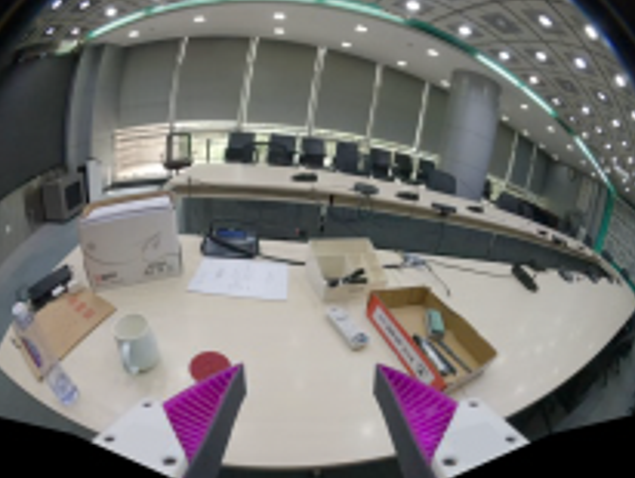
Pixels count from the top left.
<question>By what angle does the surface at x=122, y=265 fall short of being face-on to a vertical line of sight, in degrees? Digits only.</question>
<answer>89</answer>
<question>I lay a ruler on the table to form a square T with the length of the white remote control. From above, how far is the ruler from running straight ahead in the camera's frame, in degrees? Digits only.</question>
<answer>62</answer>
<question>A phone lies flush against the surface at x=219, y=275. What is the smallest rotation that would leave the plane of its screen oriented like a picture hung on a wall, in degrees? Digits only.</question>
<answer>90</answer>
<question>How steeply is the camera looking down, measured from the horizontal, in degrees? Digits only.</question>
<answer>23</answer>
